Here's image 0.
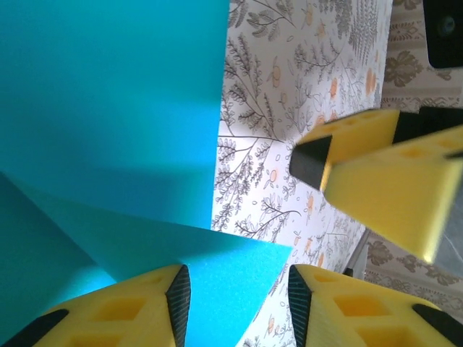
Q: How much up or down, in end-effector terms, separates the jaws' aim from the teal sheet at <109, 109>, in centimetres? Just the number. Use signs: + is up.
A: 5.1
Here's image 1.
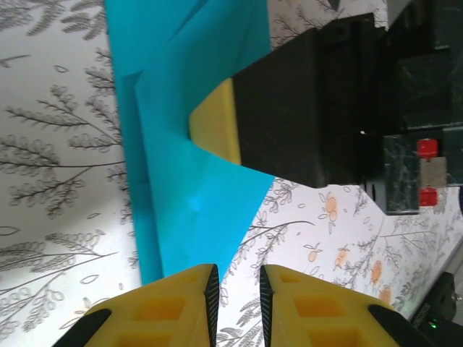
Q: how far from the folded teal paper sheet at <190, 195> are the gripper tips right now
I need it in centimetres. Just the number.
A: 6.3
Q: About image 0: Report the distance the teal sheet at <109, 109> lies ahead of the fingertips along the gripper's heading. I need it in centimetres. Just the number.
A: 2.4
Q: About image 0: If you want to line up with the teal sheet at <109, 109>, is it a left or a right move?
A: left
